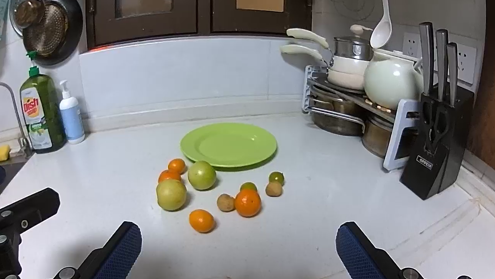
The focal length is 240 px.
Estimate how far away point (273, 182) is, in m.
0.403
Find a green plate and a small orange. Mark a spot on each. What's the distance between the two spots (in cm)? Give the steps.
Green plate: at (226, 143), depth ≈ 57.1 cm
Small orange: at (200, 218), depth ≈ 31.7 cm
Gap in the image plane ≈ 11.4 cm
Depth gap = 57.1 - 31.7 = 25.4 cm
Distance = sqrt(gap in the image plane^2 + depth gap^2) = sqrt(11.4^2 + 25.4^2) = 27.8 cm
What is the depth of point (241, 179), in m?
0.449
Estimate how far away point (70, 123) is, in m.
0.541
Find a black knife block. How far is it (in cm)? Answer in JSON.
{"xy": [435, 160], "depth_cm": 34.3}
